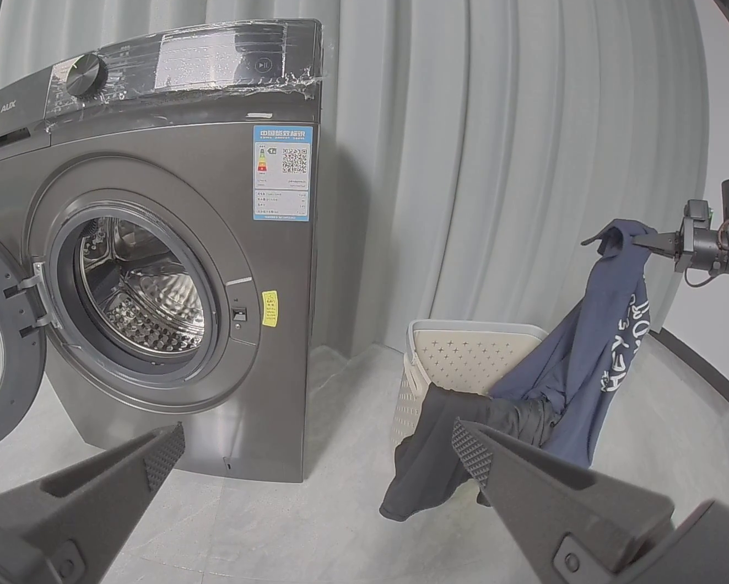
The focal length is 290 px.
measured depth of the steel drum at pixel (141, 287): 61.5 centimetres
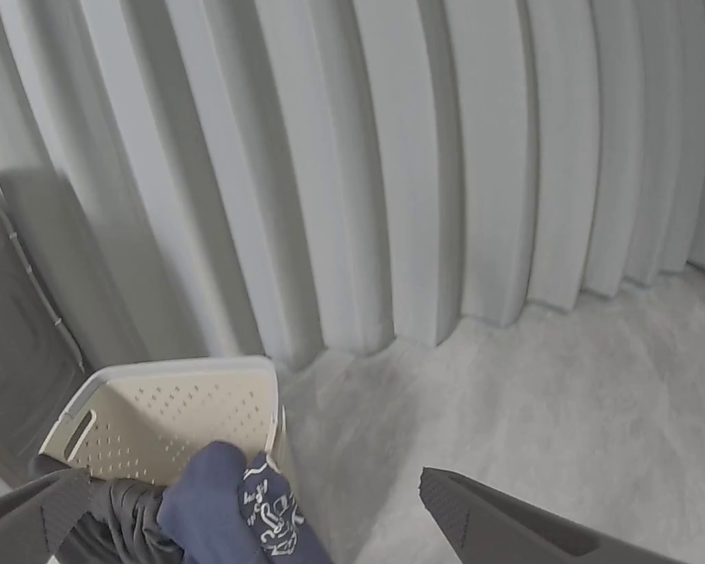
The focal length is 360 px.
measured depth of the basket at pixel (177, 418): 61.8 centimetres
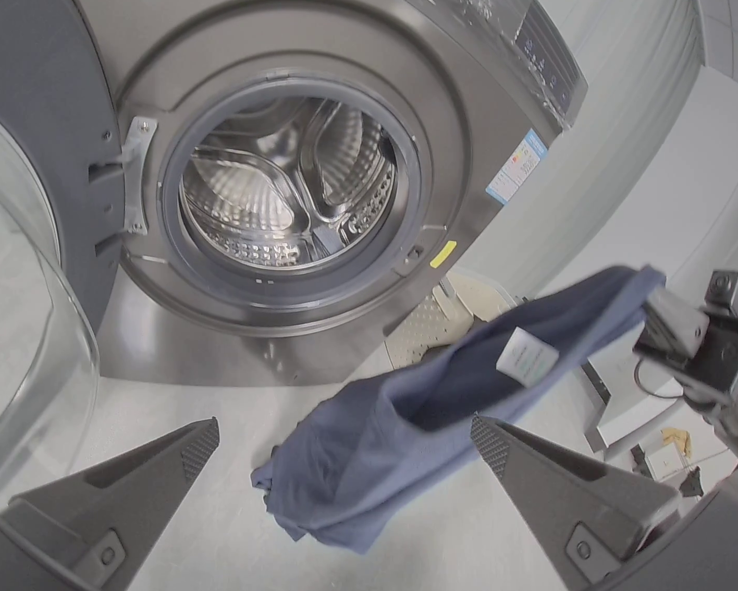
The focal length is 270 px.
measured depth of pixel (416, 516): 57.5 centimetres
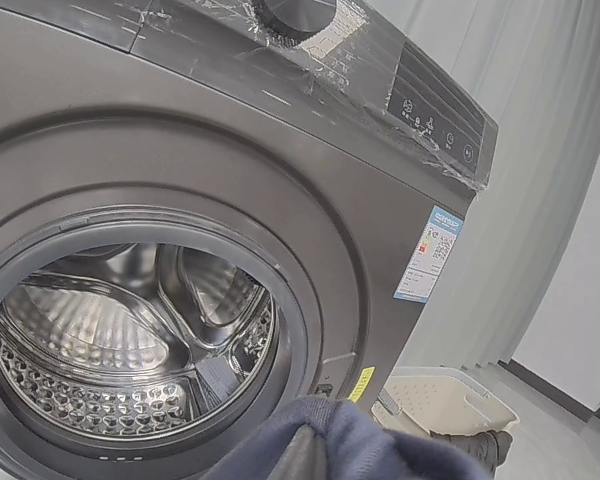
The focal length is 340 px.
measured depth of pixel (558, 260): 193.1 centimetres
